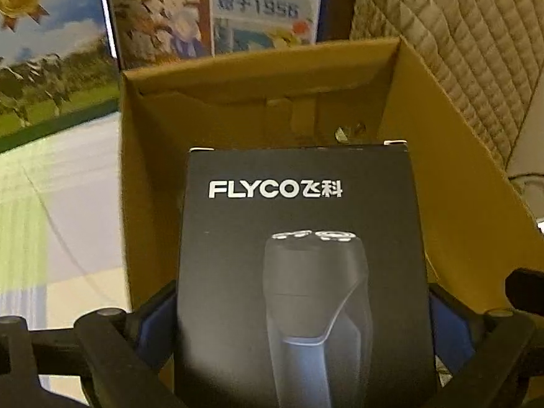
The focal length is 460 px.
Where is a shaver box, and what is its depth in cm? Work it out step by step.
Position in the image: (303, 297)
Endpoints: (178, 285), (425, 278)
Apparent span = sqrt((425 - 178)^2 + (285 - 278)^2) = 247 px
Real span: about 7.3 cm
Depth = focal length * real span / apparent span = 460 * 7.3 / 247 = 13.6 cm
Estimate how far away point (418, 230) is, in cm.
14.0
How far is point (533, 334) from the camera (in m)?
0.088
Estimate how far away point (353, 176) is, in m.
0.148
